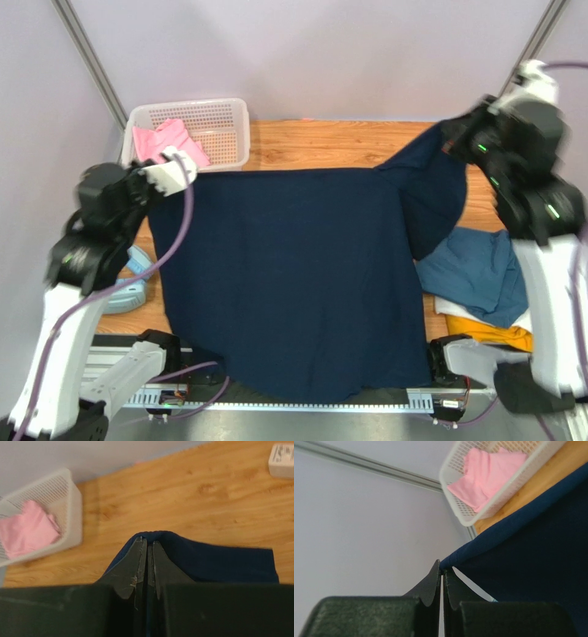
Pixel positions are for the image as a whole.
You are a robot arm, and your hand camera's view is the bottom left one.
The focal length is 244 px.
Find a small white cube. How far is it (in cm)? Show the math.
Pixel: (284, 459)
Endpoints: (283, 478), (285, 443)
Apparent size = sqrt((285 - 283)^2 + (478 - 443)^2) = 35 px
Physical size: about 7.8 cm
Depth = focal length * physical size / apparent size = 244 * 7.8 / 35 = 54.4 cm
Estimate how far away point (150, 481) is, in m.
0.74
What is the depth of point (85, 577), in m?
0.70
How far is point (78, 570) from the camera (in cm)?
72.8
